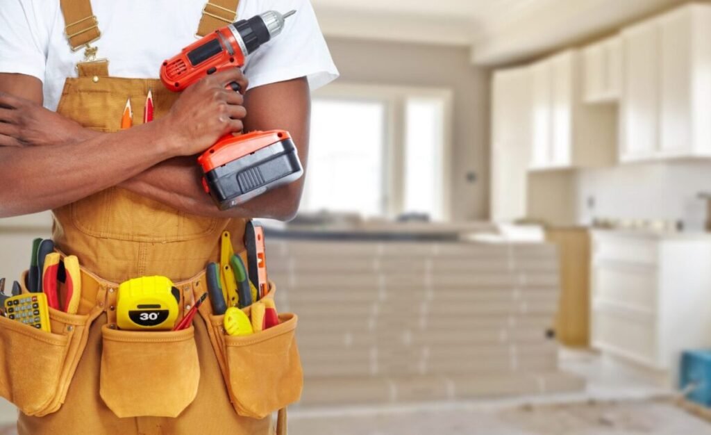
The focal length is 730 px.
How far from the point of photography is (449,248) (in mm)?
3760

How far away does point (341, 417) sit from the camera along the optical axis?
3465mm

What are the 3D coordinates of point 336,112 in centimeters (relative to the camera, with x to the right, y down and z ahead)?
(-19, -106, 731)

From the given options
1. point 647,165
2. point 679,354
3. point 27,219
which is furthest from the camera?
point 647,165

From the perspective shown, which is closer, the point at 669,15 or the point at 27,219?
the point at 27,219

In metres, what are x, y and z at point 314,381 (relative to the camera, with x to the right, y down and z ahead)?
(-0.21, 0.82, 3.65)

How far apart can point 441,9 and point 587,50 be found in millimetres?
1456

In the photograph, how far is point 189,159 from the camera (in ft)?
3.02

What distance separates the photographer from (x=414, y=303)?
3.73m

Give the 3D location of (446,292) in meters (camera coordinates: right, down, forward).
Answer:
(0.47, 0.39, 3.76)

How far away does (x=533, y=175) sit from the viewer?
7.00 metres

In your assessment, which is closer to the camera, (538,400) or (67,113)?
(67,113)

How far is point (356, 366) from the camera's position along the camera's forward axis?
3.71 m

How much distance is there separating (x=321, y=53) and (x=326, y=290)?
2.73 m

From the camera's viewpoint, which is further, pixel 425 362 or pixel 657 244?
pixel 657 244

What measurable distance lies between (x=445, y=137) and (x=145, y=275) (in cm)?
676

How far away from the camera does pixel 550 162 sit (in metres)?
6.59

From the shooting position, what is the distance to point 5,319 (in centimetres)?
90

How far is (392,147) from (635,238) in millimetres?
3035

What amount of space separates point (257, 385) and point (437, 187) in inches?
268

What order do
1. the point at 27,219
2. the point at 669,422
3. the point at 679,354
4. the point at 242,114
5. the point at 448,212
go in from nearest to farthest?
the point at 242,114 < the point at 27,219 < the point at 669,422 < the point at 679,354 < the point at 448,212

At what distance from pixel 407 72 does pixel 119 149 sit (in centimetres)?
673

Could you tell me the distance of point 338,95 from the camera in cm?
718
